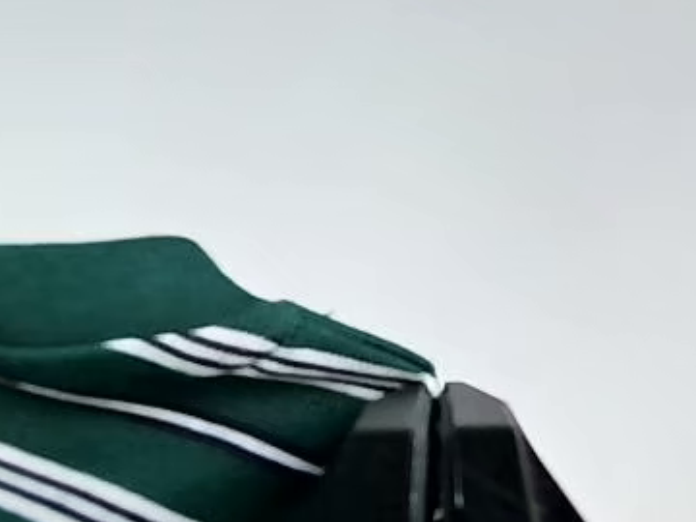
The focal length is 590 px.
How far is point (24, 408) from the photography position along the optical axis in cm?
9.6

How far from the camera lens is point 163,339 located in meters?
0.102

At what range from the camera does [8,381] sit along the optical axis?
9.7 cm

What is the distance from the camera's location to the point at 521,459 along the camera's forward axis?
6.5 cm

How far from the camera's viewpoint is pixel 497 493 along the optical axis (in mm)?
61

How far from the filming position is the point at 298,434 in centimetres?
9.4

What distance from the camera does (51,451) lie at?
0.093 m

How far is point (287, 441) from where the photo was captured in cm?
9.2

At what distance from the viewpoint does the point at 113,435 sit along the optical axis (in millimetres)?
92
